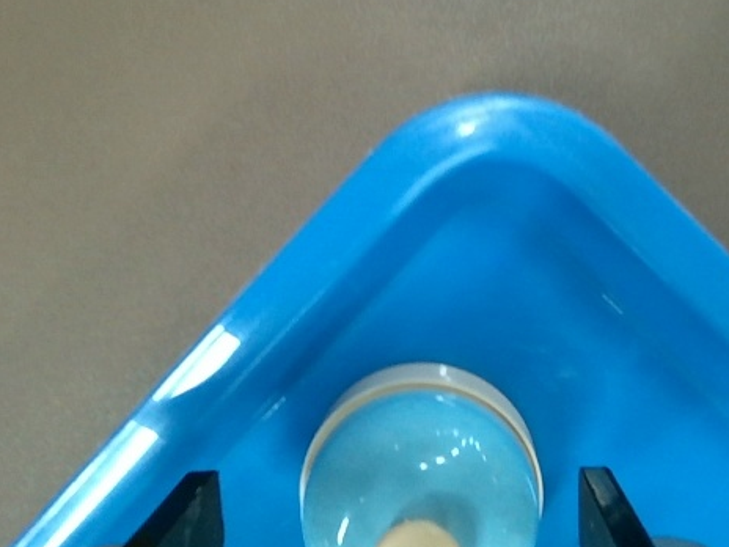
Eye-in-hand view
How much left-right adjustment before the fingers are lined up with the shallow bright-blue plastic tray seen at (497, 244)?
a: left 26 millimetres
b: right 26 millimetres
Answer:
b
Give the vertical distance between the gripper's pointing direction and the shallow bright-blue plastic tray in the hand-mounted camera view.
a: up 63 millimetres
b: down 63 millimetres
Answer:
a
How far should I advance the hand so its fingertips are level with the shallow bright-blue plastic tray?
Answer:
6 millimetres
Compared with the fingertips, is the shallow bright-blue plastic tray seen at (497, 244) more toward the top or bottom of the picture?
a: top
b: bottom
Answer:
a
